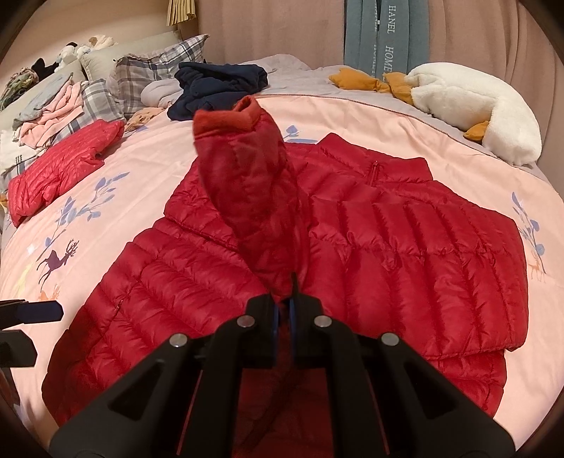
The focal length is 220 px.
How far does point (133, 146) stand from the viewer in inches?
19.07

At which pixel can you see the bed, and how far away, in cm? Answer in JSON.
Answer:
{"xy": [106, 197], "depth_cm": 32.5}

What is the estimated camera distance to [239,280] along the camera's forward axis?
175mm

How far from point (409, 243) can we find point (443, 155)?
0.367 meters

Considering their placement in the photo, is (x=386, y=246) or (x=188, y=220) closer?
(x=386, y=246)

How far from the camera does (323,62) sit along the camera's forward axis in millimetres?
967

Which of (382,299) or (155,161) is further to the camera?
(155,161)

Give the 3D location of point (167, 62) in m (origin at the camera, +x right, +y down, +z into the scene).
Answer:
(-0.601, -0.840, 0.774)

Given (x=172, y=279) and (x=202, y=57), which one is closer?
(x=172, y=279)

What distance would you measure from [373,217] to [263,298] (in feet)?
0.434

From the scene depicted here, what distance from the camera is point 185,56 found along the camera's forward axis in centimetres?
83.5

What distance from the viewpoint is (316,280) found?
145 millimetres

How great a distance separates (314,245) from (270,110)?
1.551 feet

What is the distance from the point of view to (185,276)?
0.593ft

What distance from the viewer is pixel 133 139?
528 mm

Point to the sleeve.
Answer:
[247,183]

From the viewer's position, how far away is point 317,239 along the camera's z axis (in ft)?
0.576

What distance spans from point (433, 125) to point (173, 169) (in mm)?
564

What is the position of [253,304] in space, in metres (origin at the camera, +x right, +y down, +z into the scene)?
(-0.013, 0.035, 0.090)
